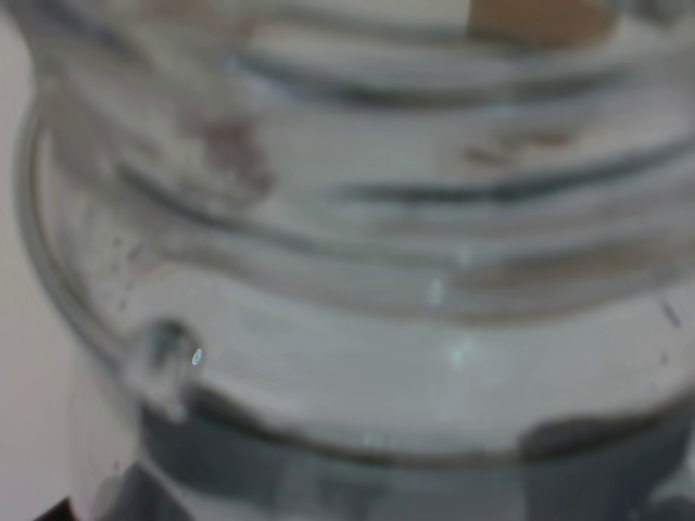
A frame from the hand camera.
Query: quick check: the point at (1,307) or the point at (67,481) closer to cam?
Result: the point at (67,481)
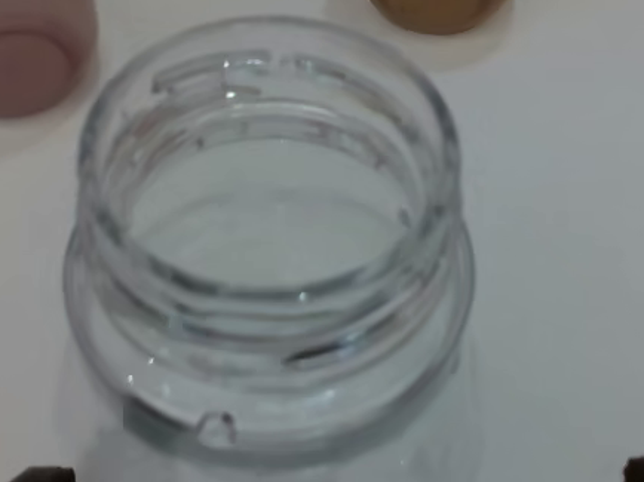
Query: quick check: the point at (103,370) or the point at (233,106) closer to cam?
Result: the point at (103,370)
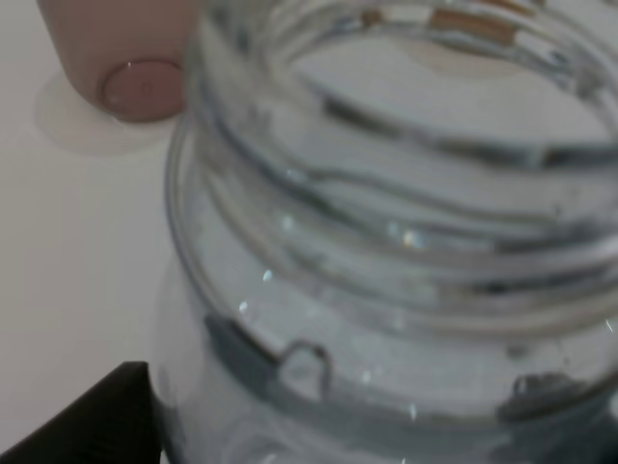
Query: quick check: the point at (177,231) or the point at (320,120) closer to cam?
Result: the point at (177,231)
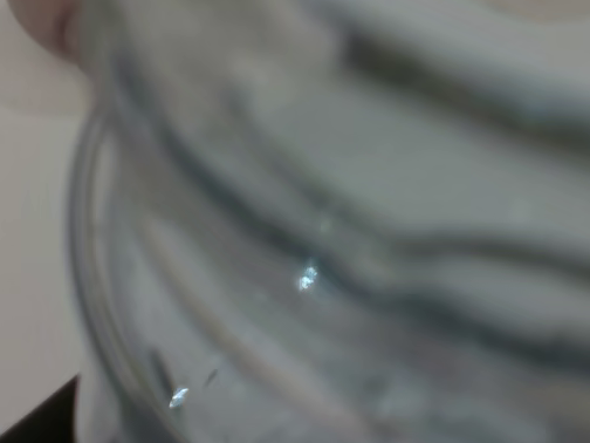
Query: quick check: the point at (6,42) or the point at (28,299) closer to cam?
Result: the point at (28,299)
